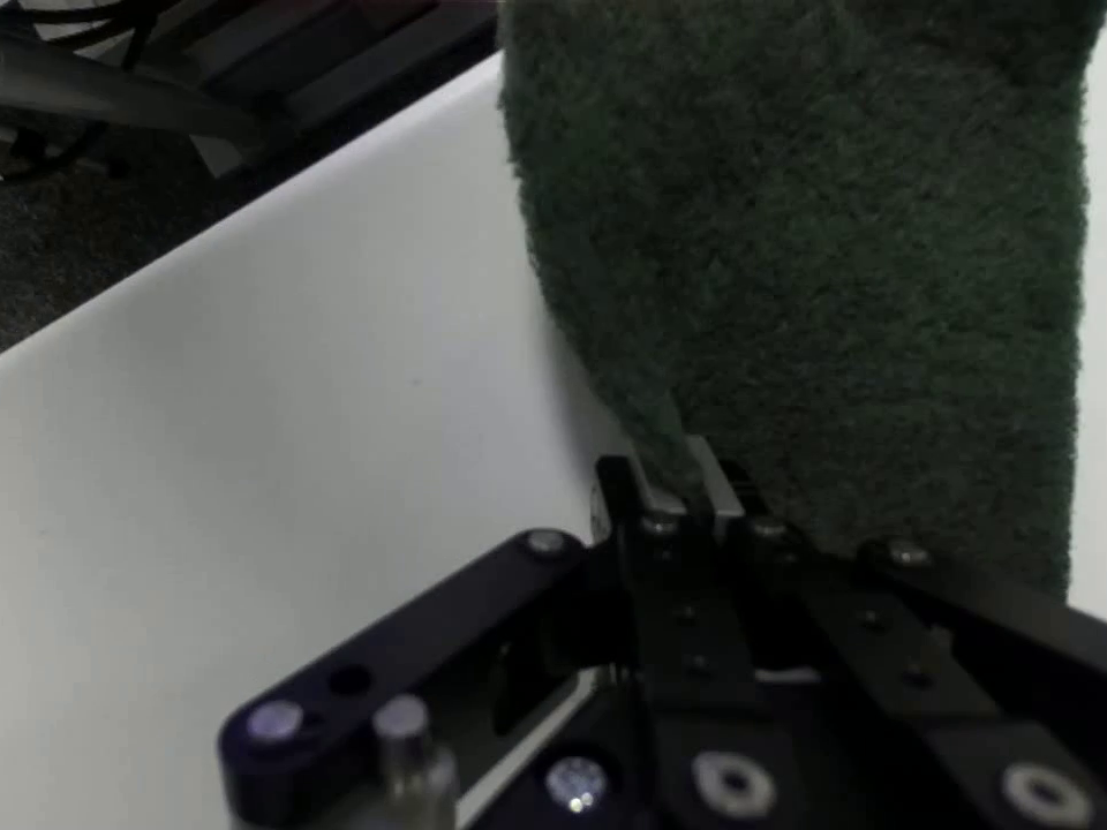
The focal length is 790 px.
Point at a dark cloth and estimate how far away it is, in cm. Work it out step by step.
Location: (820, 287)
Edge pixels: (544, 300), (1082, 300)
Span in the image = 1082 - 544 = 538 px
Physical span: about 10.4 cm
Distance from the camera = focal length * physical span / span in the image = 790 * 10.4 / 538 = 15.3 cm
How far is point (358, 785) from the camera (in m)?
0.087
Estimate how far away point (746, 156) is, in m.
0.154
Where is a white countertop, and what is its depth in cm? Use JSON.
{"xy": [197, 437], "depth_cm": 17.0}
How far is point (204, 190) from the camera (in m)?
1.034
